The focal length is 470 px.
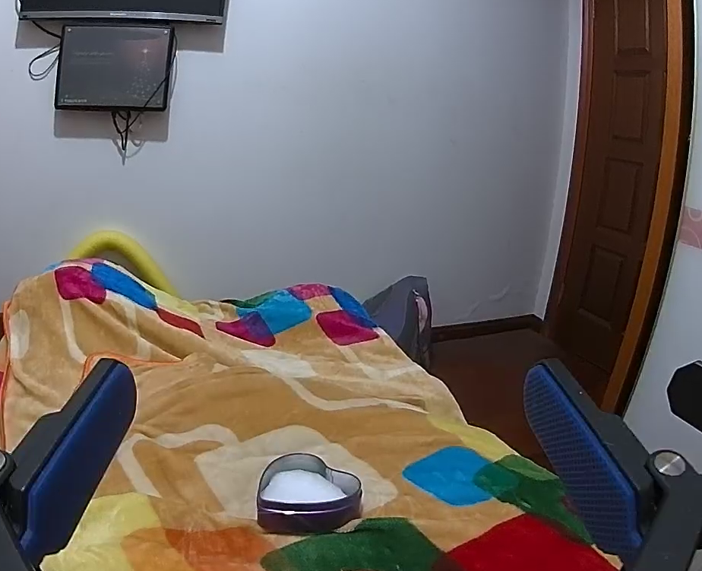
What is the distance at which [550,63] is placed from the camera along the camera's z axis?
196.1cm

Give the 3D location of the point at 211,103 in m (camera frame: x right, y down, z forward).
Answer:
(-0.480, -0.621, 1.470)

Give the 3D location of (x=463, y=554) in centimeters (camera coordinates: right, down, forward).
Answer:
(10.1, 24.4, 36.2)

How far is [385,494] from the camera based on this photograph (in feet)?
1.489

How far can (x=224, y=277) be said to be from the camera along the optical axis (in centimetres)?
170.2

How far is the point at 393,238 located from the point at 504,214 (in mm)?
607

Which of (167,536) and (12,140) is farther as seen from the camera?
(12,140)

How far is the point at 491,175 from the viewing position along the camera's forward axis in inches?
79.66

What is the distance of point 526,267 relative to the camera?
2.308 metres

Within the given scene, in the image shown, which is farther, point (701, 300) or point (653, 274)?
point (653, 274)

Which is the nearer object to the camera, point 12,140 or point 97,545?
point 97,545

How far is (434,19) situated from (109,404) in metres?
1.963

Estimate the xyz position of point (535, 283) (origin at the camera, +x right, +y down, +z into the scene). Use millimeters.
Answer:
(989, 9, 2380)

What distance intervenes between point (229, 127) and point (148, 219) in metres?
0.432

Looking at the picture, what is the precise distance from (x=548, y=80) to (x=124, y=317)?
83.85 inches

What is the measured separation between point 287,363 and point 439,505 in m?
0.493

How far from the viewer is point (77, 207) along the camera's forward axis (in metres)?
1.403

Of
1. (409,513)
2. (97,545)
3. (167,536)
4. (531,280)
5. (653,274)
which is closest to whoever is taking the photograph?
(97,545)

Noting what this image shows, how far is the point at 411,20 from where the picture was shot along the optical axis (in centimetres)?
163.4

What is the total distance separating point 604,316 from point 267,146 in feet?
5.477

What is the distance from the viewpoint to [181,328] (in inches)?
31.17

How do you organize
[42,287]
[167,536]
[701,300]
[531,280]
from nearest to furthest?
[167,536] < [42,287] < [701,300] < [531,280]

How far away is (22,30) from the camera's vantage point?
1.109 metres
